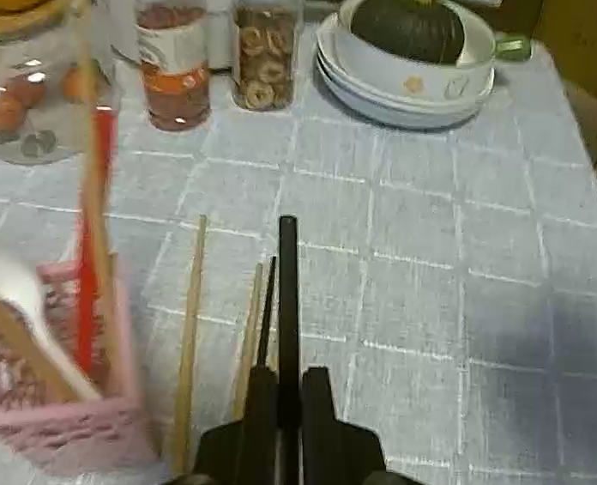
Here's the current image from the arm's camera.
What is the true 3D distance from the spot at pixel <573, 355> to the spot at pixel <307, 11> (centimeters)? Answer in a sentence.
Answer: distance from the spot at pixel <573, 355> to the spot at pixel <307, 11> is roughly 49.0 centimetres
Locate a white plastic spoon and estimate the distance from the camera (centimeters). (Use 'can't see it' if it's out of view.)
Answer: <15, 295>, 21.1 centimetres
Figure out whether the spot at pixel <152, 394> or the grey checked table @ <440, 261> is nearer the camera. Answer in a sentence. (Use 'can't see it' if it's out of view.)
Answer: Of the grey checked table @ <440, 261> and the spot at pixel <152, 394>, the one in front from the camera's view is the spot at pixel <152, 394>.
Is there a dark squash in this image? True or false?
Answer: true
